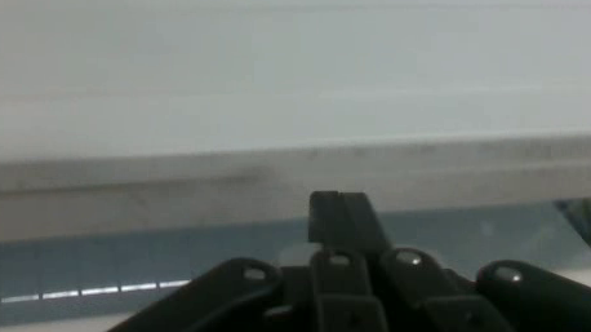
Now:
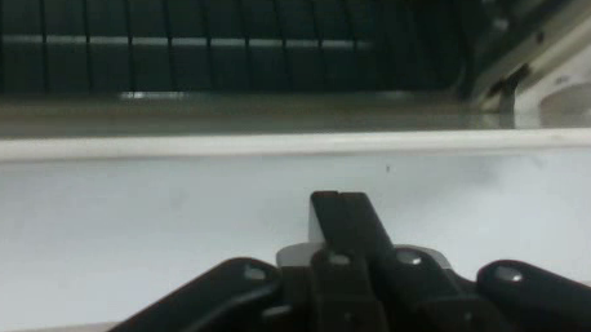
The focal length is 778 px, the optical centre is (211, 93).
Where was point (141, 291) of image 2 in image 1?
out of view
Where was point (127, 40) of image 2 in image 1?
[155, 283]
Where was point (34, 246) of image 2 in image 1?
out of view
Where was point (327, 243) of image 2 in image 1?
on the gripper
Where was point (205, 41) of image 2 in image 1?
hidden
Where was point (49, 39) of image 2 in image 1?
[84, 290]
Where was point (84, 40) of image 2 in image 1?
[116, 287]
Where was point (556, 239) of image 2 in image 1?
out of view
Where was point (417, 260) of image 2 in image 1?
on the gripper
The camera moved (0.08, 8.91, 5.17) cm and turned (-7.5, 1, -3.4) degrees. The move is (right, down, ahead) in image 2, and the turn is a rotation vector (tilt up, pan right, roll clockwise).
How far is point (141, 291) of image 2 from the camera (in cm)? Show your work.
Match in image 1: out of view, so can't triangulate
Estimated depth ≈ 43.6 cm
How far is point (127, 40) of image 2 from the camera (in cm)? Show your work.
Match in image 1: (155, 283)
Lens distortion: small
With the camera's turn undone = (155, 283) rotated by (7.5, -1, 3.4) degrees = (135, 174)
Disparity in y = 174 − 40 = 134 px
Pixels from centre = 174 − 93 = 81 px
Depth = (focal length × move down − pixels from centre × move ahead) ÷ disparity = (778 × 8.91 − 81 × 5.17) ÷ 134 = (6931.98 − 418.77) ÷ 134 = 6513.21 ÷ 134 = 48.6 cm
